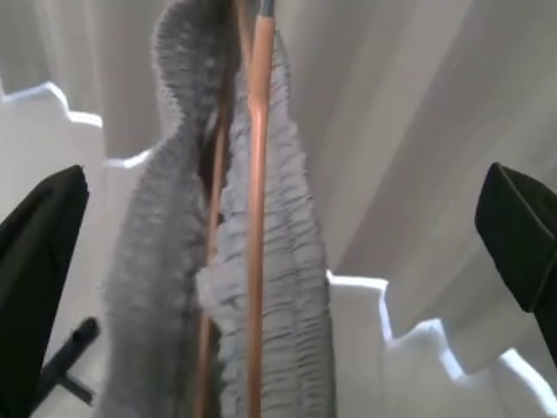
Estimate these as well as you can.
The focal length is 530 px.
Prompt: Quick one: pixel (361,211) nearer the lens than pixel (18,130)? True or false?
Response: true

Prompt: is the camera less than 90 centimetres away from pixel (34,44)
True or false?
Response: false

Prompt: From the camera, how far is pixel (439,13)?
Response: 71.7 centimetres

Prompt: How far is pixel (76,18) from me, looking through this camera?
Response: 108.1 centimetres

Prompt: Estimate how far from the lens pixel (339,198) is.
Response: 106.7 centimetres

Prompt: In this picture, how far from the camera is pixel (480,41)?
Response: 71.6 centimetres

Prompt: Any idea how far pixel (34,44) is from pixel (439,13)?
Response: 98.5 centimetres

